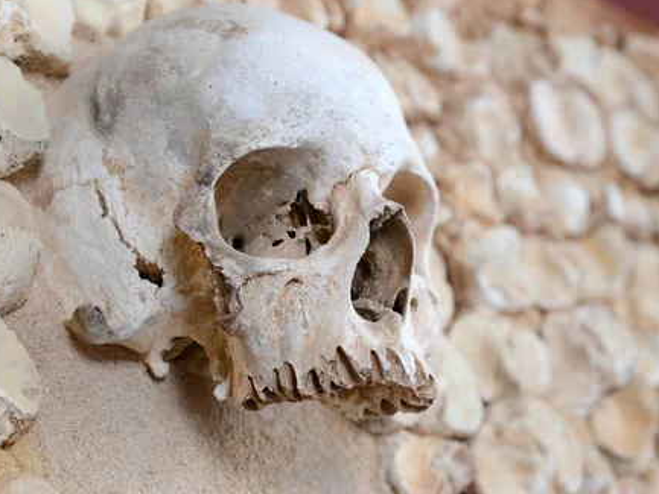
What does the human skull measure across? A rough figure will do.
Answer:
14 cm
